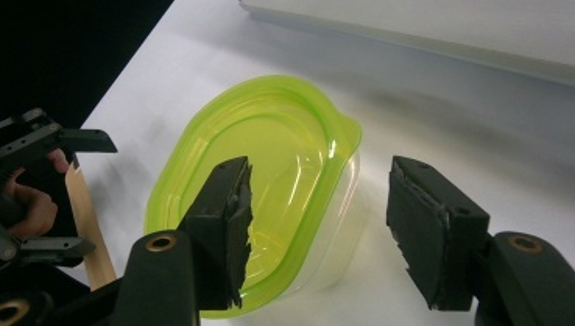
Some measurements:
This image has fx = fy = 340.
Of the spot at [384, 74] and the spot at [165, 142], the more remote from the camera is the spot at [165, 142].
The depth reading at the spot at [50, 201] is 12.3 inches.
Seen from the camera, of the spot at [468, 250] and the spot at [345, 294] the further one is the spot at [345, 294].
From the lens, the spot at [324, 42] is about 9.5 inches away.
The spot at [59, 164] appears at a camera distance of 12.5 inches.
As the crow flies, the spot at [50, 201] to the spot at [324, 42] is 11.1 inches.
